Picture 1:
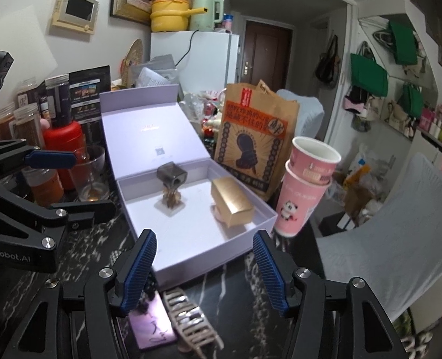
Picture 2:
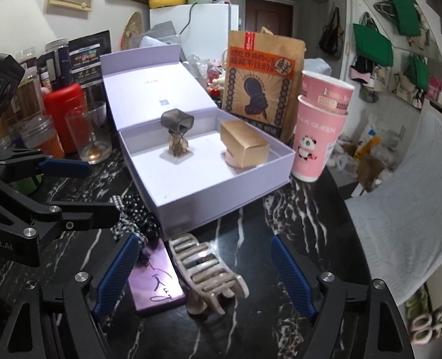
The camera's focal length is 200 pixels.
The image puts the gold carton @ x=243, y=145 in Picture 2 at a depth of 28.8 cm.
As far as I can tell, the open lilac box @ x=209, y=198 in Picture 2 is 22.9 cm from the camera.
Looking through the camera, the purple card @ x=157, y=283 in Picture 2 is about 16.9 cm away.
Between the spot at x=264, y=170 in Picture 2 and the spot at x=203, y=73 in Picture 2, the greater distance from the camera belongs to the spot at x=203, y=73 in Picture 2.
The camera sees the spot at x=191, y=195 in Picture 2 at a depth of 21.2 cm.
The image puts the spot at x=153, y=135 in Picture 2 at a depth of 37.7 cm.
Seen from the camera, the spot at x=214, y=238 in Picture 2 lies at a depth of 23.6 cm.
